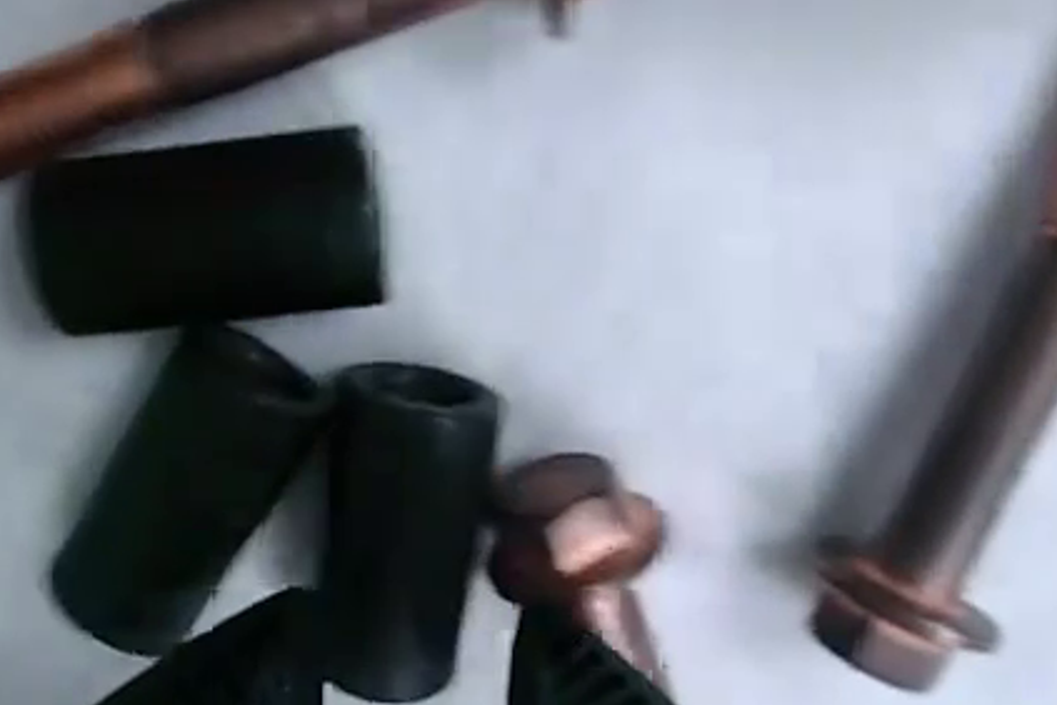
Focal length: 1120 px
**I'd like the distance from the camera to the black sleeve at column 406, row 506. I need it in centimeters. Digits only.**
13.2

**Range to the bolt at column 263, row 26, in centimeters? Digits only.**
11.7

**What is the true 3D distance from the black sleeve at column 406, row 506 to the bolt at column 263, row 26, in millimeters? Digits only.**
54

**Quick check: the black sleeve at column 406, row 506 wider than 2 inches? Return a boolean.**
False

